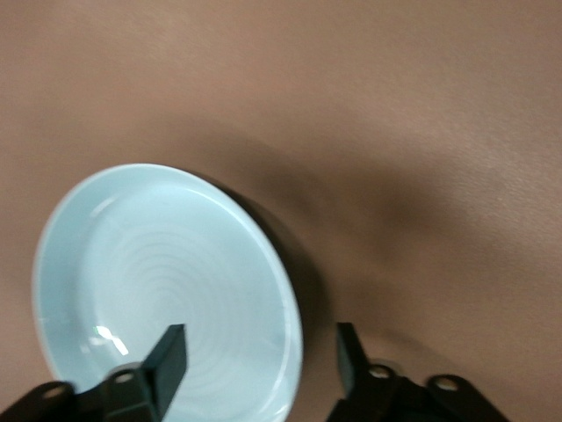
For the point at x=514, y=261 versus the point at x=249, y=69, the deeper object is the point at x=249, y=69.
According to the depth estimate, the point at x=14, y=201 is 252 millimeters from the camera.
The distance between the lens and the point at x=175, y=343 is 139 millimeters.
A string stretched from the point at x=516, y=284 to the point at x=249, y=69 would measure 169 millimeters.
